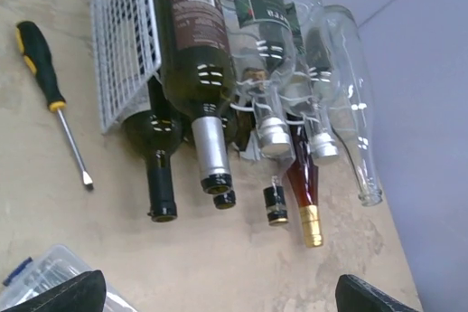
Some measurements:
[INFO] the screwdriver at pixel x=32, y=44 fingertip range: 406 mm
[INFO] the brown label at pixel x=198, y=14 offset from gripper (L/R): 32 mm left
[INFO] the brown label at pixel x=198, y=14 along-axis offset from fingertips: 311 mm
